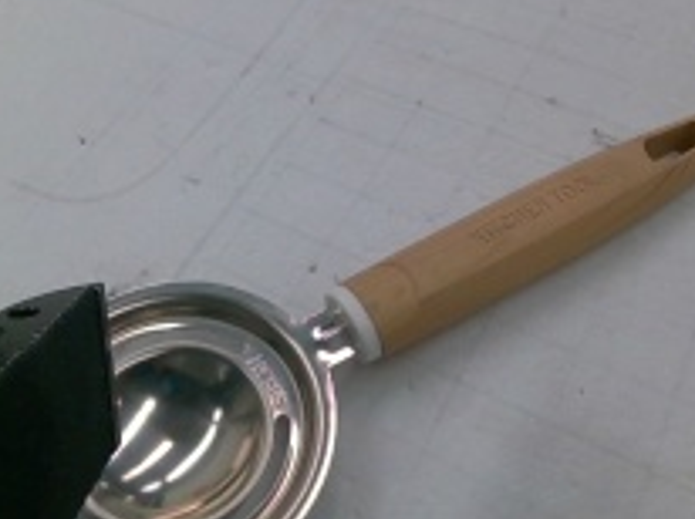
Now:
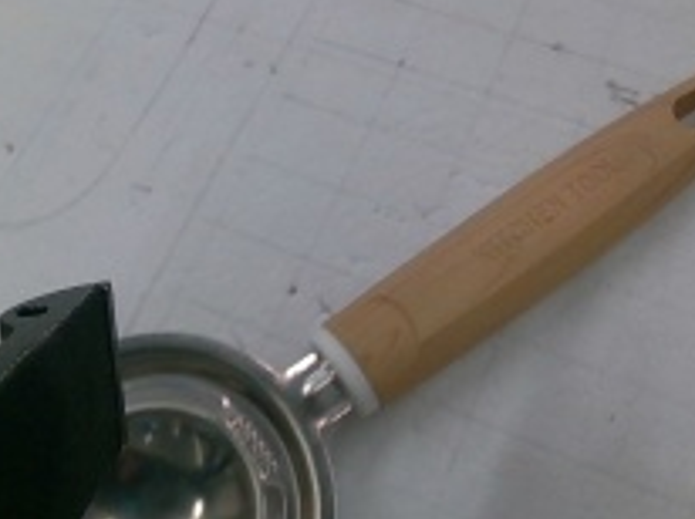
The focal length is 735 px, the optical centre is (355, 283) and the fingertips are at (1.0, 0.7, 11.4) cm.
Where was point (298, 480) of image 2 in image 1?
[305, 410]
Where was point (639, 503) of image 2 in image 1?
[602, 462]
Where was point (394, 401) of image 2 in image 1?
[392, 357]
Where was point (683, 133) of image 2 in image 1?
[651, 164]
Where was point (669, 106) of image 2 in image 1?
[641, 143]
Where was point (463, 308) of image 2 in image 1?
[459, 277]
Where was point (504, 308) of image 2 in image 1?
[493, 283]
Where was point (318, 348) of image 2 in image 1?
[333, 299]
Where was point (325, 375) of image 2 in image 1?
[335, 326]
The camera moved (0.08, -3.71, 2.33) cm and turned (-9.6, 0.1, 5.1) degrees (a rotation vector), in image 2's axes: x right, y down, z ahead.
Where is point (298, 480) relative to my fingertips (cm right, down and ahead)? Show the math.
Same point in image 1: (305, 410)
Lens distortion: small
Corrected for the turn = (305, 410) rotated by (9.6, -0.1, -5.1) degrees = (310, 290)
Disparity in y = 290 − 480 = -190 px
Pixels from centre = 290 − 283 = 7 px
Depth = (focal length × move down − pixels from centre × move ahead) / disparity = (735 × (-3.71) − 7 × 2.33) / (-190) = (-2726.85 − 16.31) / (-190) = -2743.16 / (-190) = 14.4 cm
Right of the camera = (x − centre x) × depth / focal length = (298 − 355) × 14.4 / 735 = -1.1 cm
Down from the camera = (y − centre y) × depth / focal length = (480 − 283) × 14.4 / 735 = 3.9 cm
Offset = (right, down, depth) − fingertips = (-1.1, 3.9, 14.4) − (1.0, 0.7, 11.4) = (-2.1, 3.2, 3.0) cm
Is that point where the fingertips would close? no
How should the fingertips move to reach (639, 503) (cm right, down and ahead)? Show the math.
Same point in image 1: (602, 462)
Lens distortion: small
Corrected for the turn = (602, 462) rotated by (9.6, -0.1, -5.1) degrees = (604, 314)
Disparity in y = 314 − 503 = -189 px
Pixels from centre = 314 − 283 = 31 px
Depth = (focal length × move down − pixels from centre × move ahead) / disparity = (735 × (-3.71) − 31 × 2.33) / (-189) = (-2726.85 − 72.23) / (-189) = -2799.08 / (-189) = 14.8 cm
Right of the camera = (x − centre x) × depth / focal length = (639 − 355) × 14.8 / 735 = 5.7 cm
Down from the camera = (y − centre y) × depth / focal length = (503 − 283) × 14.8 / 735 = 4.4 cm
Offset = (right, down, depth) − fingertips = (5.7, 4.4, 14.8) − (1.0, 0.7, 11.4) = (4.7, 3.7, 3.4) cm
Is that point where the fingertips would close? no
